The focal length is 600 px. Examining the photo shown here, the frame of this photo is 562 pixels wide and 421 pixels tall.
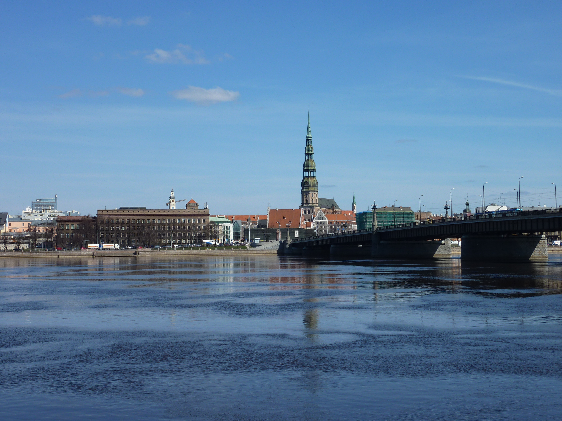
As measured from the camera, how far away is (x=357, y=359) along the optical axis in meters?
23.6

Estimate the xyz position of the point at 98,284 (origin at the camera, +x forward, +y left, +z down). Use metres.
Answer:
(63.88, 19.51, 7.89)

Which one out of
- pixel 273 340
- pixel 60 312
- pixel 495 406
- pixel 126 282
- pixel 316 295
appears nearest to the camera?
pixel 495 406

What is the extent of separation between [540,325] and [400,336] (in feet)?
26.9

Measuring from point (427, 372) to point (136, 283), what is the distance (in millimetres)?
48213

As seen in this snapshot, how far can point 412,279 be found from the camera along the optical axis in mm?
66000

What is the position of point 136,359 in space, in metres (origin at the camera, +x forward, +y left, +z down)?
(24.16, 5.82, 6.04)

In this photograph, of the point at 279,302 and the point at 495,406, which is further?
the point at 279,302

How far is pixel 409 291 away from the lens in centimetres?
5084

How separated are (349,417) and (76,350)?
558 inches

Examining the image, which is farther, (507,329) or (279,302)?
(279,302)

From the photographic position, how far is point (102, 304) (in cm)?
4369

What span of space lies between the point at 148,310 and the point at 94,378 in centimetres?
1872

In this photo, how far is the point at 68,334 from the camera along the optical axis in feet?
99.3

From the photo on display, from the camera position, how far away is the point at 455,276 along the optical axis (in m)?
69.6

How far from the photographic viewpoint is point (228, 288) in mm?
58125

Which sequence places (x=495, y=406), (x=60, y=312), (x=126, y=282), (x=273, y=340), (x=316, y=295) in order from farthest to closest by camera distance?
(x=126, y=282), (x=316, y=295), (x=60, y=312), (x=273, y=340), (x=495, y=406)

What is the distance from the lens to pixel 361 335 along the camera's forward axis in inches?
1141

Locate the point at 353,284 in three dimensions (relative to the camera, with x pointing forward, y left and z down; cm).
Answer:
(6012, -725, 745)

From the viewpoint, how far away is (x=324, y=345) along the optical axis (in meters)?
26.6

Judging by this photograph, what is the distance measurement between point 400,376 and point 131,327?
16940mm

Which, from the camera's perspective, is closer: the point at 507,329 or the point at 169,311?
the point at 507,329

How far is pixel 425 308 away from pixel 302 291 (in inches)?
637
